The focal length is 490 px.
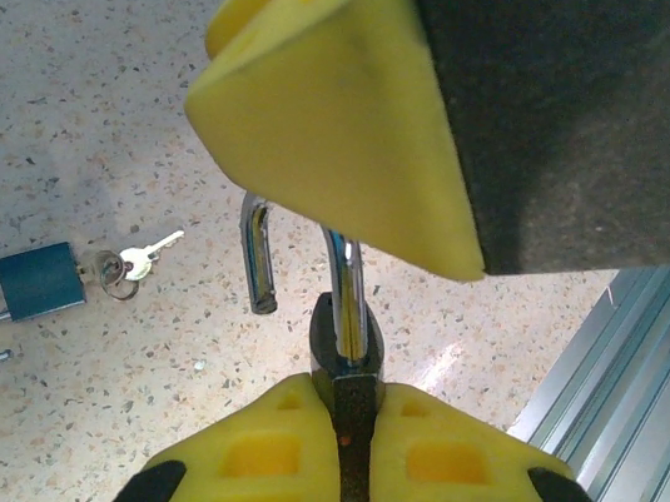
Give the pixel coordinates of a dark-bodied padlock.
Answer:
[329,341]

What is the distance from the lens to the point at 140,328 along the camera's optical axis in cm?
19.9

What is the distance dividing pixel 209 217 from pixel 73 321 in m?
0.07

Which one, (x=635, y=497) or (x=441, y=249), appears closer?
(x=441, y=249)

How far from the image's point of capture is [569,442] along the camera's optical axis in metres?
0.25

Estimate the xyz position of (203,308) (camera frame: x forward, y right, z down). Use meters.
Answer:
(0.207, -0.055, 0.024)

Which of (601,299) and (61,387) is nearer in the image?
(61,387)

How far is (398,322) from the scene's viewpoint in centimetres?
23.2

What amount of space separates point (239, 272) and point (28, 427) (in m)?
0.10

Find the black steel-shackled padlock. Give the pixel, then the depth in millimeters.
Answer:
(346, 359), 77 millimeters

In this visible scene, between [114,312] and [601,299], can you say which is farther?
[601,299]

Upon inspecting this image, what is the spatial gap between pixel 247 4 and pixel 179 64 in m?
0.17

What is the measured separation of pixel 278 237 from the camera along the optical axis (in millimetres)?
223

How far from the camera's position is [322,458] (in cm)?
6.5

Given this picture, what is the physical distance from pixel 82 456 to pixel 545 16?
208 millimetres

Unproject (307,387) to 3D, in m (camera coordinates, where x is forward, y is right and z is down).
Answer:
(0.088, -0.005, 0.024)

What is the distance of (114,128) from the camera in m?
0.21

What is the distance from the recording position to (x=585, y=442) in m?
0.25

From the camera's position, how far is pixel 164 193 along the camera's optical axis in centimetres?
21.1
